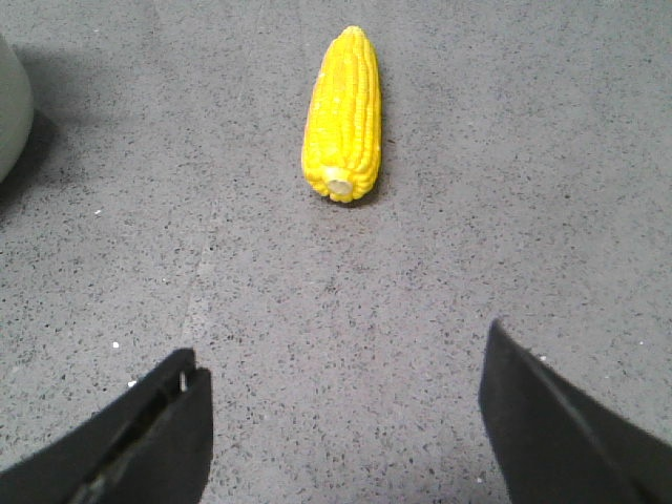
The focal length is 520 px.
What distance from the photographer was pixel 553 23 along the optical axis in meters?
0.469

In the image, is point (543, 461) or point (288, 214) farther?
point (288, 214)

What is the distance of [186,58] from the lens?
0.467 metres

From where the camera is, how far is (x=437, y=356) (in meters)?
0.282

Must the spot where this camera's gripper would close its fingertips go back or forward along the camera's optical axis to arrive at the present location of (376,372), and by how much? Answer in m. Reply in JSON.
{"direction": "forward", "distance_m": 0.162}

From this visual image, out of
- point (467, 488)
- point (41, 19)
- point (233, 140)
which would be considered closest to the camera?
point (467, 488)

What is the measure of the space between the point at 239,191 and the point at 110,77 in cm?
19.0

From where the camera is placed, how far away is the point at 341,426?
262mm

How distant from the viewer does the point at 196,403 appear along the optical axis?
0.106m

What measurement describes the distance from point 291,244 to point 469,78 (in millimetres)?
216

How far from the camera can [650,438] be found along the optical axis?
0.074 metres

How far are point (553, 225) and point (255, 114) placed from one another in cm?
23.7

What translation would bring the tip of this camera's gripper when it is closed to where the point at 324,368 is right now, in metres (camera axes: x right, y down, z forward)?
(-0.007, 0.038, 0.165)

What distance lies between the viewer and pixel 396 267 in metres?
0.319

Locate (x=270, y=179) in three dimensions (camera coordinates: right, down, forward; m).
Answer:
(-0.045, -0.044, 0.371)

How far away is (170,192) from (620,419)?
0.334m

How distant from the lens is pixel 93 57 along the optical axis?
1.558ft

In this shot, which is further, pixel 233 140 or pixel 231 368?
pixel 233 140

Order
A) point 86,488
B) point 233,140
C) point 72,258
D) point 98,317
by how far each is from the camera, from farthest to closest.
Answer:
point 233,140, point 72,258, point 98,317, point 86,488

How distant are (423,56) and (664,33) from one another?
210 mm

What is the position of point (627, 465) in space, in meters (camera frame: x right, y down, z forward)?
(0.038, 0.029, 0.067)

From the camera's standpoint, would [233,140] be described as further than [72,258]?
Yes

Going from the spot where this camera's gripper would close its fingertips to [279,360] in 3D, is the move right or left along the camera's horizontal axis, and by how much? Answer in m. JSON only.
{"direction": "left", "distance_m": 0.032}

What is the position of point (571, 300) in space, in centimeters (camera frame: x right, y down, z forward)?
(13.7, 3.5, 29.9)

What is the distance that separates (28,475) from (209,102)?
392 millimetres

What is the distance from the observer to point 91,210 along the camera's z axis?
14.20 inches

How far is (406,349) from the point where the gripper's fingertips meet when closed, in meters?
0.176
